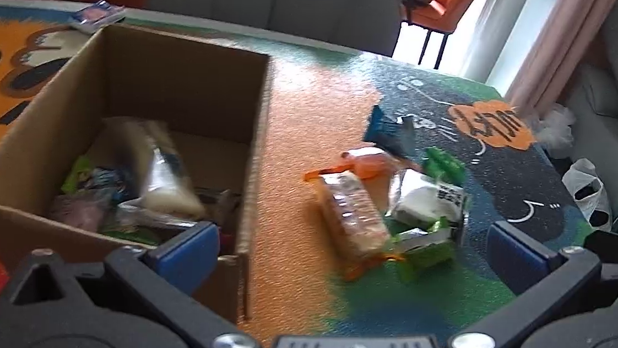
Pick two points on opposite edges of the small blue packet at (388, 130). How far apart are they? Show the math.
Physical span ≈ 5.5 cm
Edge pixels: (367, 123), (414, 139)
Span in pixels = sqrt((414 - 367)^2 + (139 - 123)^2) = 50 px
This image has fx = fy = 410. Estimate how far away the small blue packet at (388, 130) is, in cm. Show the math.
Distance from the camera = focal length * physical span / span in pixels = 410 * 5.5 / 50 = 45.1 cm
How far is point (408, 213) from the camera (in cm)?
34.5
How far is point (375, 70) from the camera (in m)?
0.586
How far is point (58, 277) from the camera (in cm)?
6.7
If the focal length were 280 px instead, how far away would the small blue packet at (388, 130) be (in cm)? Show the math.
Distance from the camera = focal length * physical span / span in pixels = 280 * 5.5 / 50 = 30.8 cm
